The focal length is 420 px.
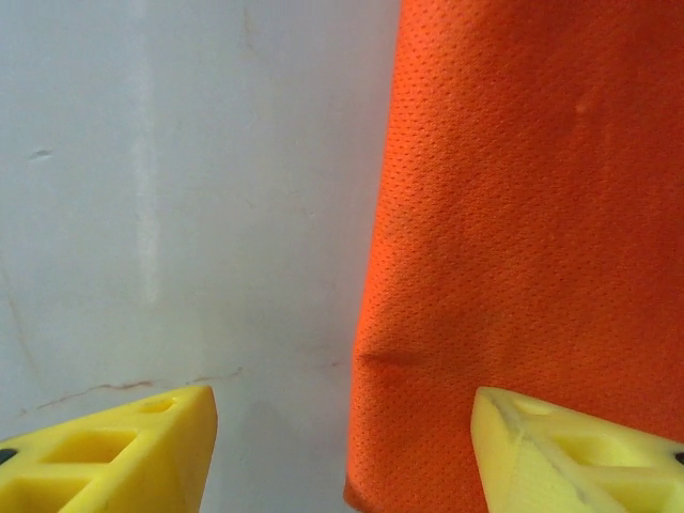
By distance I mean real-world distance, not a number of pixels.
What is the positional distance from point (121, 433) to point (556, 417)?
0.078m

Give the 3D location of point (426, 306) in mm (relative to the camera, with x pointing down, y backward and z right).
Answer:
(11, -93, 19)

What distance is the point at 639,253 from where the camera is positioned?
0.306 feet

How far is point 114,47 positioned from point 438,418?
0.109 meters

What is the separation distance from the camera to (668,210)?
9.2 cm

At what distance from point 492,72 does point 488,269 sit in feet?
0.134

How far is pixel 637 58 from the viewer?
0.277 ft

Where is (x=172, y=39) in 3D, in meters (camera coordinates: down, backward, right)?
(-0.045, -0.086, -0.035)

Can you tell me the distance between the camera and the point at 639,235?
0.304 ft

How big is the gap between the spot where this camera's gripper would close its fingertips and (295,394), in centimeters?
1.8

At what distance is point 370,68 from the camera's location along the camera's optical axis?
8.7cm

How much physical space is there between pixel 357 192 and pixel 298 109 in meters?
0.022

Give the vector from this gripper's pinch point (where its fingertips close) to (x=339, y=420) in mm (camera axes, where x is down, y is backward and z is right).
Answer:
(9, -15, -2)

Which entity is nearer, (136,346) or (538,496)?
(538,496)

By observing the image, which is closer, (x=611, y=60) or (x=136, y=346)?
(x=611, y=60)

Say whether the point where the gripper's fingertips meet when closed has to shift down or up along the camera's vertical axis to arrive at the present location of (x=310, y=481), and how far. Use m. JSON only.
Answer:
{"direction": "down", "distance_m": 0.028}

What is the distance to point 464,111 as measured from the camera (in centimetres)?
8.5

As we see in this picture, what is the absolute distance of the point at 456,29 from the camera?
81 mm

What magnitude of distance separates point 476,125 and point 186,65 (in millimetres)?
62

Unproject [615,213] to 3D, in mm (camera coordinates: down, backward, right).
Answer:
(-10, -91, 60)

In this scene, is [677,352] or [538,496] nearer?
[538,496]

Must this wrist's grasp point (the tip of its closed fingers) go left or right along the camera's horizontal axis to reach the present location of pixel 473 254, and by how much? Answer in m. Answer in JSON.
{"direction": "right", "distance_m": 0.028}

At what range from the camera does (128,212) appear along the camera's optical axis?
9.6 cm

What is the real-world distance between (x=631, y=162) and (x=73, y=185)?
12.3cm

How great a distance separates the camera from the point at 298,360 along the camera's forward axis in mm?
105
